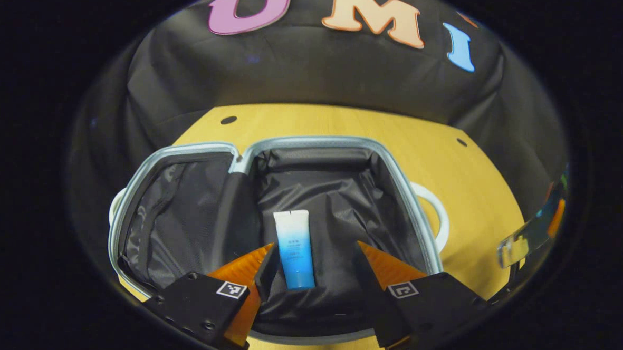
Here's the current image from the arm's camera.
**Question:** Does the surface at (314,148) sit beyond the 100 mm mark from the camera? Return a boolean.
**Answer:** True

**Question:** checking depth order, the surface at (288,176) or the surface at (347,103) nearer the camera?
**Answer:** surface at (288,176)

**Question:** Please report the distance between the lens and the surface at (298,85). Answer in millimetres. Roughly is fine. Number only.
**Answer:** 462

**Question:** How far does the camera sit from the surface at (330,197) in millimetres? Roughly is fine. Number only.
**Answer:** 258

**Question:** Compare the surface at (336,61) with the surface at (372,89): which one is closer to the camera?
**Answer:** surface at (336,61)

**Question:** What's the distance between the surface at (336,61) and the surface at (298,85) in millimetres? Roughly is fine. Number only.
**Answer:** 149

